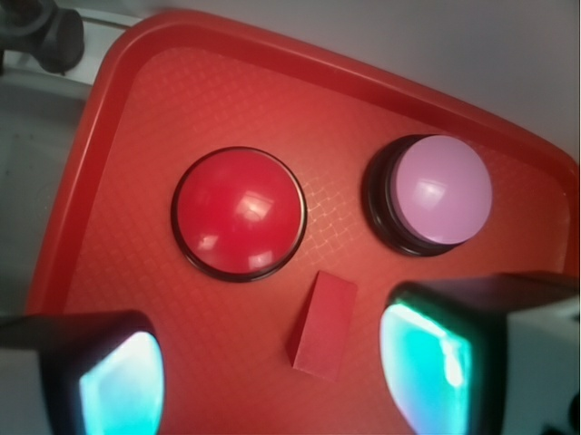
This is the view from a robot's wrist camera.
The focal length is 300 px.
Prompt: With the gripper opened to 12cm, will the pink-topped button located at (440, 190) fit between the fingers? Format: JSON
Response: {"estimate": true}

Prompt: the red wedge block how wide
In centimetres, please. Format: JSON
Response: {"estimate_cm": 3.3}

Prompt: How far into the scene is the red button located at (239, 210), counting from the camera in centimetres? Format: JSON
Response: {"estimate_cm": 16.6}

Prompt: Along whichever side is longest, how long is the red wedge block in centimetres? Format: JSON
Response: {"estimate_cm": 6.2}

